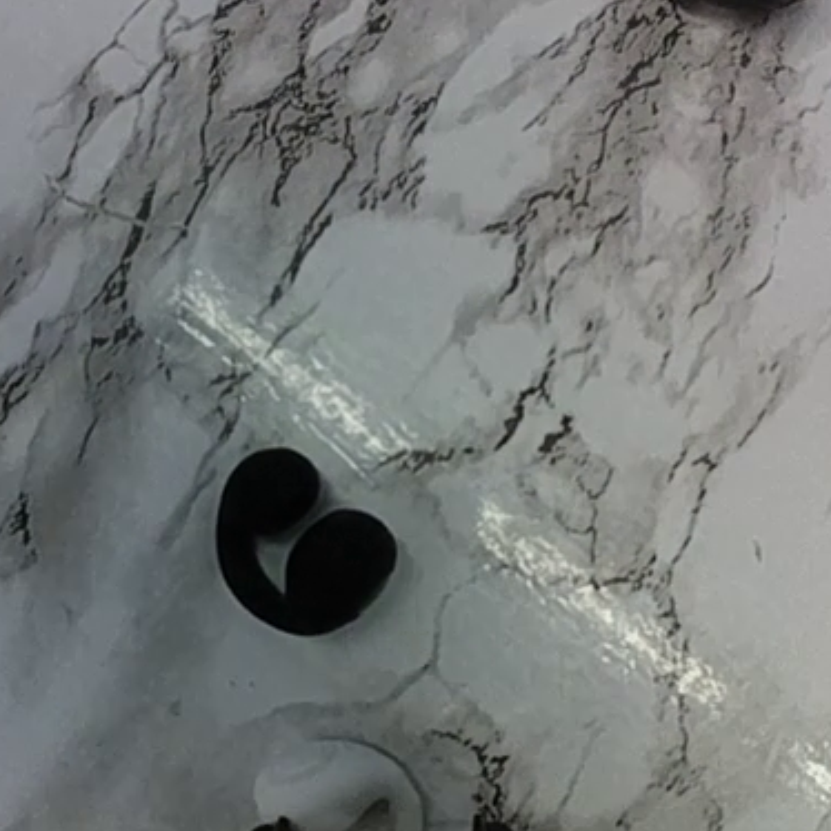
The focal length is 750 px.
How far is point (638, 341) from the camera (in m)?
0.109
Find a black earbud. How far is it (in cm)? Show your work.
Position in the image: (345, 554)
Endpoints: (225, 490), (364, 608)
Size in pixels = sqrt((364 - 225)**2 + (608 - 490)**2) = 182 px
Physical size ~ 2.5 cm
Depth = focal length * physical size / size in pixels = 750 * 2.5 / 182 = 10.3 cm
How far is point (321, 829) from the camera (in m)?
0.105
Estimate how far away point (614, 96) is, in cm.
11.2
